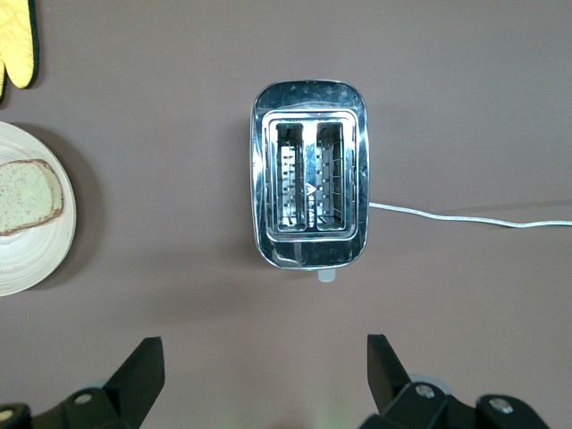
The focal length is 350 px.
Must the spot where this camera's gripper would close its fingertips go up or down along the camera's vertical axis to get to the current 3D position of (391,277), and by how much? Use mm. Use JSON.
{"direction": "down", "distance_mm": 56}

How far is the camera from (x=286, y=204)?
1.634 feet

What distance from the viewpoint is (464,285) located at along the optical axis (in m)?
0.656

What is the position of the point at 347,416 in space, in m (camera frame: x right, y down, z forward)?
(0.116, 0.395, 0.678)

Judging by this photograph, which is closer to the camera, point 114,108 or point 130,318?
point 114,108

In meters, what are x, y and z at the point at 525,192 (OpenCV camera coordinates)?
(0.444, -0.044, 0.641)

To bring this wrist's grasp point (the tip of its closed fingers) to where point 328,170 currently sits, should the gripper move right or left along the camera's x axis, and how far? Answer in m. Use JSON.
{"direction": "right", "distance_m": 0.067}

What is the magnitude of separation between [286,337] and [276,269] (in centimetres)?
13.4

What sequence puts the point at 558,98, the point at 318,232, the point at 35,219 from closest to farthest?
the point at 318,232 → the point at 35,219 → the point at 558,98

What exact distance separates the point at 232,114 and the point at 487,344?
2.142 ft

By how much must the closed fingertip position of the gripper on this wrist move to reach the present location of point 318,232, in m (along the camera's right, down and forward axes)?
(0.051, -0.037, 0.295)

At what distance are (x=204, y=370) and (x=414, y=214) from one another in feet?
1.622

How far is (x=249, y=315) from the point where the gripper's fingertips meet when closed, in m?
0.506

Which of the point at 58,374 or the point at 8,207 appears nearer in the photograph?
the point at 8,207

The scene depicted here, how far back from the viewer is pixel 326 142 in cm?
47.4

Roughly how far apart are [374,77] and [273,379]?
23.32 inches

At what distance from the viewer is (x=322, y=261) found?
461mm

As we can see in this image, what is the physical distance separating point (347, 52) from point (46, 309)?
72.4 cm

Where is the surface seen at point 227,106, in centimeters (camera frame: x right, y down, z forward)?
(-10.7, -19.2, 60.8)

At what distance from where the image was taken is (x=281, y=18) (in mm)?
595

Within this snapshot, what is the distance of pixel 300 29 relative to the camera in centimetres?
59.8

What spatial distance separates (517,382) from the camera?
2.231 feet

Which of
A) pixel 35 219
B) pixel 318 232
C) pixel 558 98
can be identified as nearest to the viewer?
pixel 318 232

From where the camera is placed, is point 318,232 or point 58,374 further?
point 58,374

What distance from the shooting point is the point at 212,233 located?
2.073 ft

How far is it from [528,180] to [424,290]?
282 mm

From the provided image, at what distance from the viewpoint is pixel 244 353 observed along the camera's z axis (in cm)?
65.8
